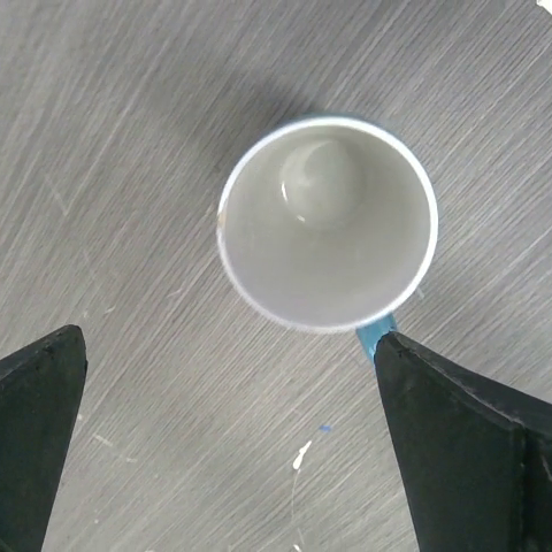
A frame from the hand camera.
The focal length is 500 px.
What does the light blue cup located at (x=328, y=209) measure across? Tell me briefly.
Something like 81 millimetres.
